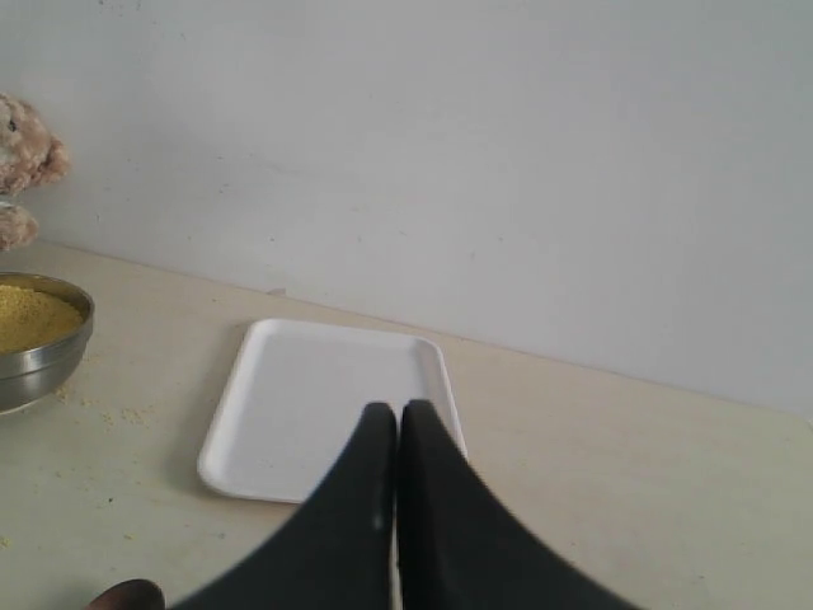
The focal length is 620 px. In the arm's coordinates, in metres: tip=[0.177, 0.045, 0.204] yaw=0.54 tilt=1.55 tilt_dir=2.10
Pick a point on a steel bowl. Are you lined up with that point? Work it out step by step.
Steel bowl: pixel (32, 374)
Where the gripper would land, going straight down: below the picture
Gap right in the picture ~ -0.226 m
Gap up in the picture ~ 0.281 m
Picture right, in the arm's axes = (cos(yaw), sin(yaw)) = (cos(0.54), sin(0.54)) = (0.858, 0.514)
Picture up, in the arm's axes = (-sin(yaw), cos(yaw)) = (-0.514, 0.858)
Move = gap right * picture right + gap up * picture up = -0.226 * (0.858, 0.514) + 0.281 * (-0.514, 0.858) = (-0.338, 0.125) m
Goal = tip + move = (0.177, 0.045) + (-0.338, 0.125) = (-0.161, 0.170) m
Length of the move = sqrt((-0.338)**2 + 0.125**2) = 0.360 m
Lined up (within 0.02 m)? 0.360 >= 0.02, so no
